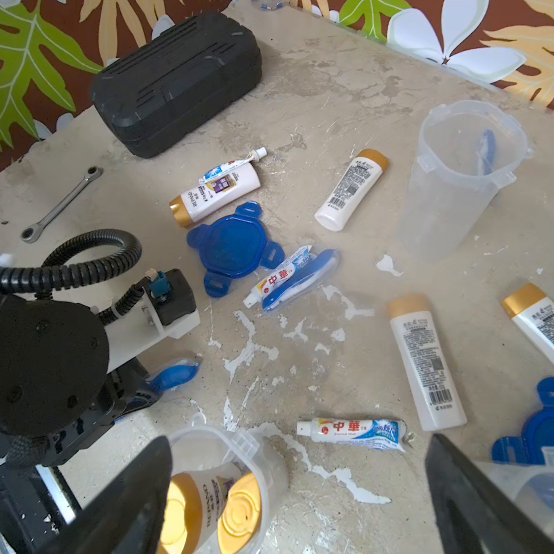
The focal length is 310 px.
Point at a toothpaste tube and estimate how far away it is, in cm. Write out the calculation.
Location: (373, 433)
Edge pixels: (296, 430), (404, 436)
Span in pixels = √((404 − 296)² + (436 − 430)²) = 108 px
Actual span ≈ 9.8 cm
Distance from the camera = focal length × actual span / span in pixels = 310 × 9.8 / 108 = 28.1 cm
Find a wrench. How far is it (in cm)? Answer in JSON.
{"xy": [32, 233], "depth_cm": 43.9}
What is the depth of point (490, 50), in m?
0.47
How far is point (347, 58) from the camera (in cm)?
52.9
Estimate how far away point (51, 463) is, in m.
0.22
